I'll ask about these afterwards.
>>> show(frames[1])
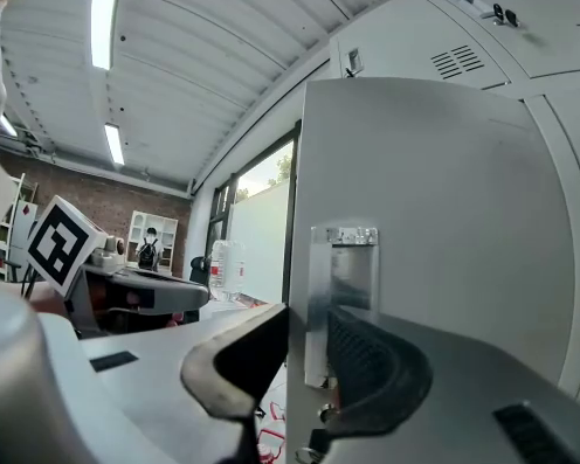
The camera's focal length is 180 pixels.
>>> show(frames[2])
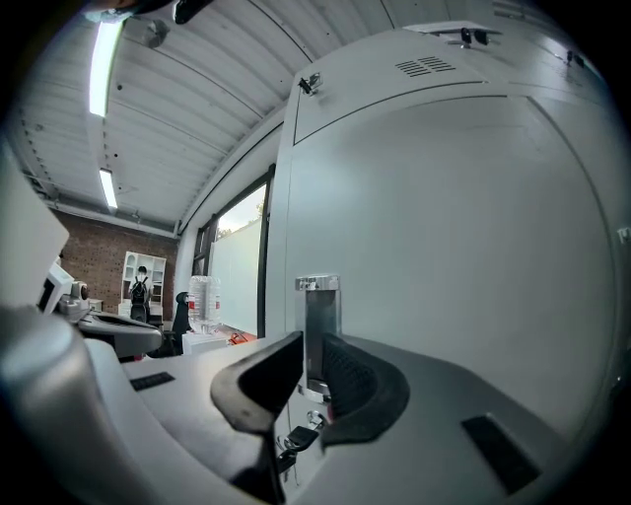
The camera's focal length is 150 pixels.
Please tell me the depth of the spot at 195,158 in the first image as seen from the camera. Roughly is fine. 9ft.
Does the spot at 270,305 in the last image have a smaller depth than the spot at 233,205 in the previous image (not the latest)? Yes.
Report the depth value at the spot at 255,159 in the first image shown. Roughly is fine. 8ft.
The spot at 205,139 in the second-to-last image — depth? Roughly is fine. 8ft.
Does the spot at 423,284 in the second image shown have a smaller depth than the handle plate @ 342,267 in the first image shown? Yes.
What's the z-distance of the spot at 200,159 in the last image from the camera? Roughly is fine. 5ft.
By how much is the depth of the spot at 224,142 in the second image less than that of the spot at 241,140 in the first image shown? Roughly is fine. 2ft.
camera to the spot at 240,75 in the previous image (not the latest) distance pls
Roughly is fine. 4ft.
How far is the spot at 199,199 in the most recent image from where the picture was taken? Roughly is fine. 7ft.
